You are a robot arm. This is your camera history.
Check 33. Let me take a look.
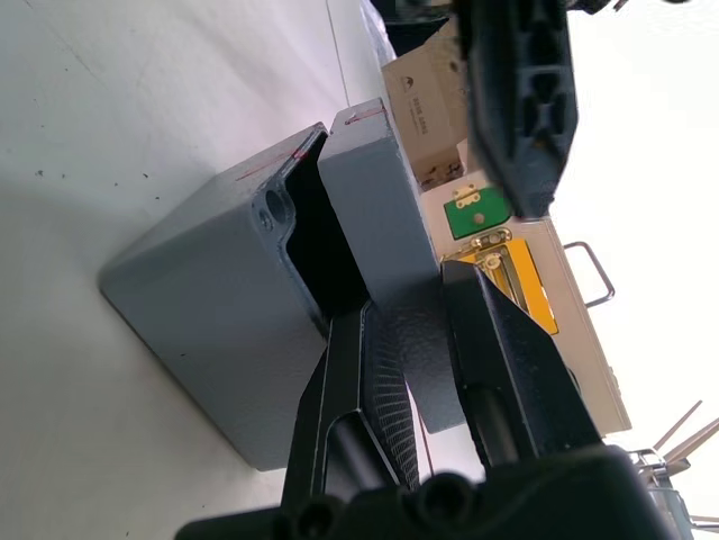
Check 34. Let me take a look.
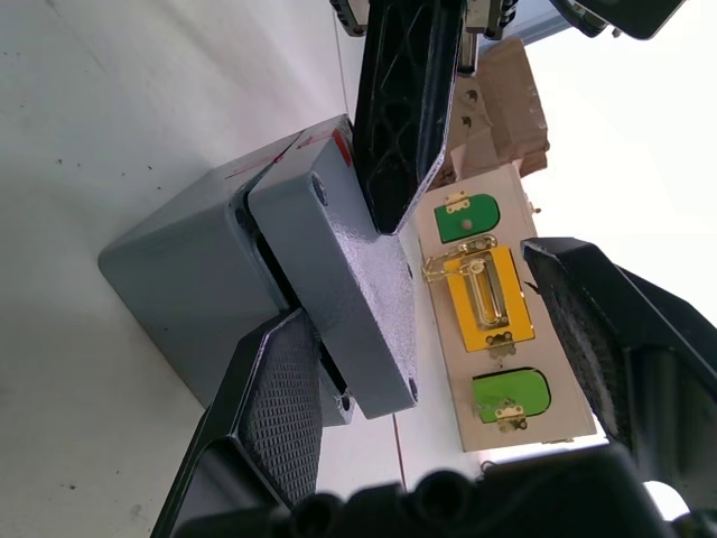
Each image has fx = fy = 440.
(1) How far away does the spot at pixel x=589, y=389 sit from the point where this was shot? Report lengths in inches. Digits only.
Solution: 2.9
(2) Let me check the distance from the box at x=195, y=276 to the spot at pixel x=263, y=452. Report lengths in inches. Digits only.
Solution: 1.8
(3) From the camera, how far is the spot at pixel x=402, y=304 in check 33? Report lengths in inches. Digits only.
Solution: 3.6
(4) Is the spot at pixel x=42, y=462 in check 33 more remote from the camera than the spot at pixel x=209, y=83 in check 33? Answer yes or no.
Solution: No
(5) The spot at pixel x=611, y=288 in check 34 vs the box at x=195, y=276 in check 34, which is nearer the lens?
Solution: spot at pixel x=611, y=288 in check 34
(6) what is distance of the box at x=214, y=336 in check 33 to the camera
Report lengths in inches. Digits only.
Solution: 3.7
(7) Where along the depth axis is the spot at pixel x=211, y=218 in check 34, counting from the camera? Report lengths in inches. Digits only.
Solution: 3.6
